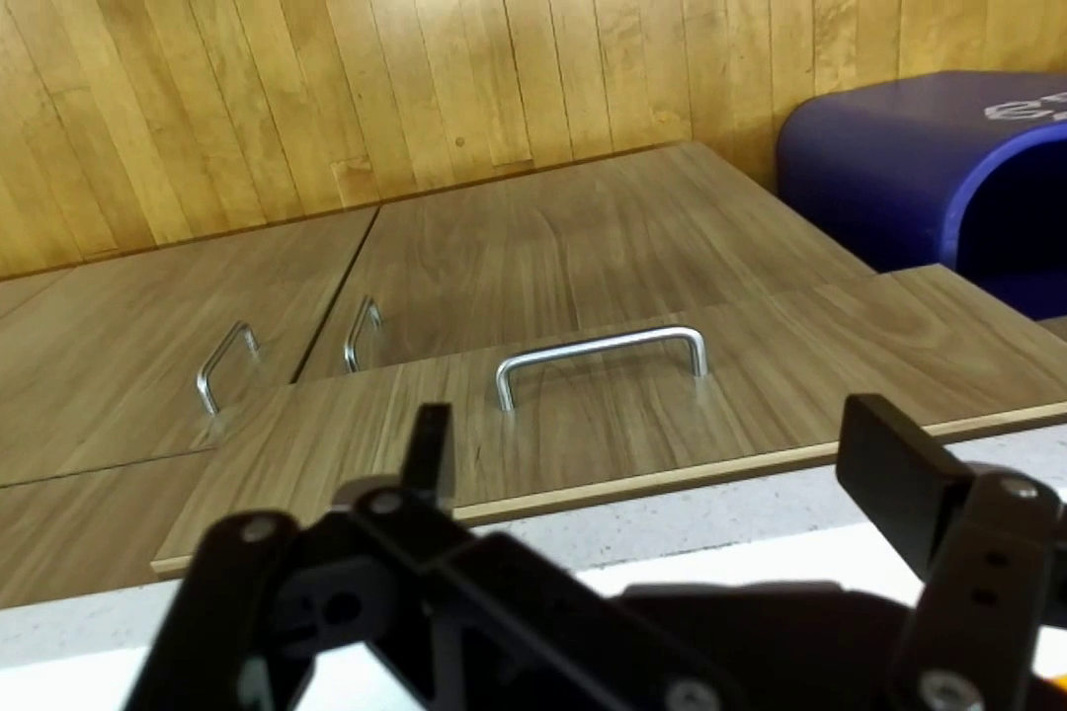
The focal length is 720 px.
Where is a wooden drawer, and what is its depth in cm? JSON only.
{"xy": [621, 428], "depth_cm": 35.4}
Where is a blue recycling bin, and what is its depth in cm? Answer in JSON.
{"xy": [960, 169], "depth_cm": 61.8}
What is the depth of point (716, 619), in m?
0.092
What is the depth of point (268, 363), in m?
0.594
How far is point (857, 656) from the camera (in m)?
0.085
